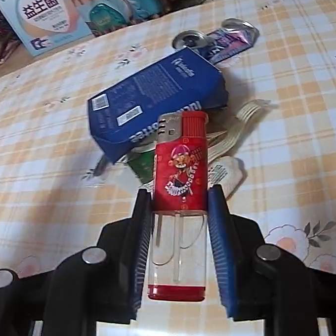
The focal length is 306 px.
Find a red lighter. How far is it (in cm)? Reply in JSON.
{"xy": [181, 172], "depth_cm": 12.7}
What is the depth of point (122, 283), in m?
0.072
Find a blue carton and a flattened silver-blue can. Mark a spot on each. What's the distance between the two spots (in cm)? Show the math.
Blue carton: pixel (154, 98), depth ≈ 32.5 cm
Flattened silver-blue can: pixel (223, 39), depth ≈ 43.9 cm
Offset in the image plane ≈ 13.5 cm
Depth offset = 43.9 - 32.5 = 11.4 cm
Total distance = sqrt(offset in the image plane^2 + depth offset^2) = sqrt(13.5^2 + 11.4^2) = 17.7 cm
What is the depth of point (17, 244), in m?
0.314
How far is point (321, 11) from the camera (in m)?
0.425
